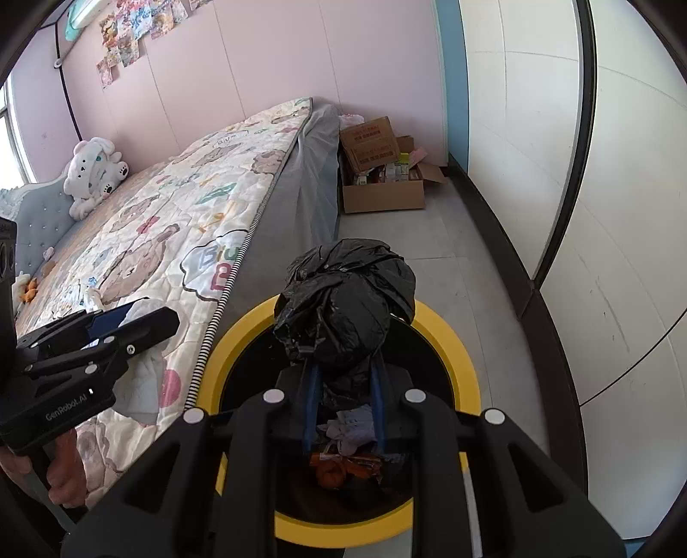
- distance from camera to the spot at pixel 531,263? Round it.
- The spot at pixel 531,263 sits about 66 centimetres away.
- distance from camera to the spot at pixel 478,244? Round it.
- The spot at pixel 478,244 sits about 109 centimetres away.
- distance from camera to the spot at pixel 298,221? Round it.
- The spot at pixel 298,221 sits about 56 centimetres away.
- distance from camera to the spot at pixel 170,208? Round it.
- The spot at pixel 170,208 sits about 57 centimetres away.
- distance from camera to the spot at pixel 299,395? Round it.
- The spot at pixel 299,395 sits about 8 centimetres away.
